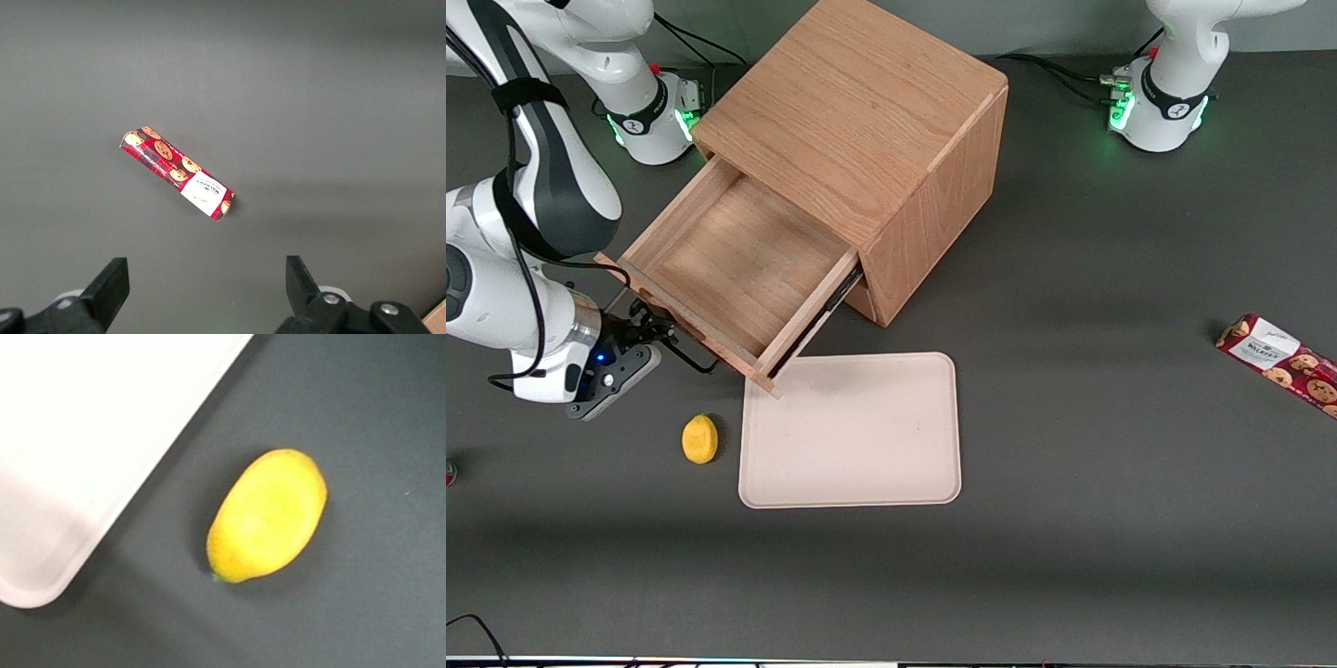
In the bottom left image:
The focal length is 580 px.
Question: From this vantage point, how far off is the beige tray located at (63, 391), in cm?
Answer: approx. 37.1 centimeters

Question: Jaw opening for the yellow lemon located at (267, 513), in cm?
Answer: approx. 5.4 centimeters

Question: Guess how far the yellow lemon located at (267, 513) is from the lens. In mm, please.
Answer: approx. 328 millimeters

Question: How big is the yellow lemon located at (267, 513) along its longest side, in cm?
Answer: approx. 8.6 centimeters

